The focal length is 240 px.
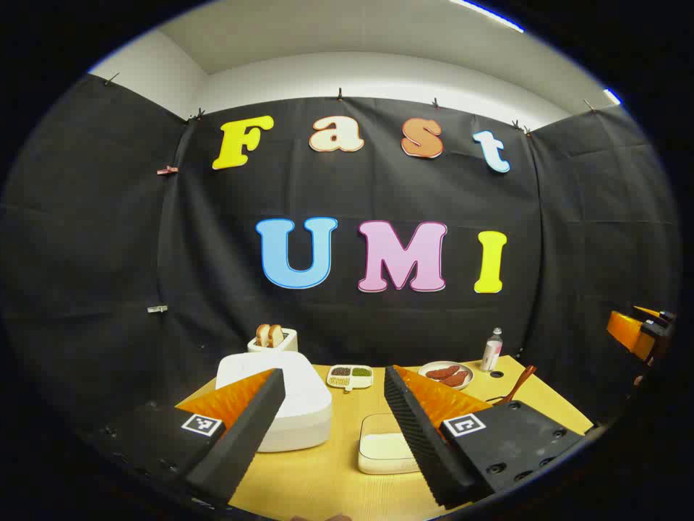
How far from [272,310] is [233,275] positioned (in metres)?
0.228

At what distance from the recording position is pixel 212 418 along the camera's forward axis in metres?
0.059

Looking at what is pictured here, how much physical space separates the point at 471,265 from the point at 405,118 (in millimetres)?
776

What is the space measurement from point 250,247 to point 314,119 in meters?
0.710

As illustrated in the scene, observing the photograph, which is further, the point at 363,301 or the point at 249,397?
the point at 363,301

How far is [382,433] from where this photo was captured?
0.390 meters

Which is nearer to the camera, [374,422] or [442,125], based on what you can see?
[374,422]

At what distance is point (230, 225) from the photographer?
33.80 inches

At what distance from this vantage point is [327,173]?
33.89 inches

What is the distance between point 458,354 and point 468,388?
0.260 m

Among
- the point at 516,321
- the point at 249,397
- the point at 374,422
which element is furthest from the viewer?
the point at 516,321

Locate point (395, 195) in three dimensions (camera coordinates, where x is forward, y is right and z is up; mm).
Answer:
(852, 189, 287)

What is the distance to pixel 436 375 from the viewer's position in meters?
0.628

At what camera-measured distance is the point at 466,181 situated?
32.80 inches

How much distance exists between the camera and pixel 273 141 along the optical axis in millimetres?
858

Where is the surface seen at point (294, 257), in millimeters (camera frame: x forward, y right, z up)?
(863, -199, 15)

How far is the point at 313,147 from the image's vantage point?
2.764ft
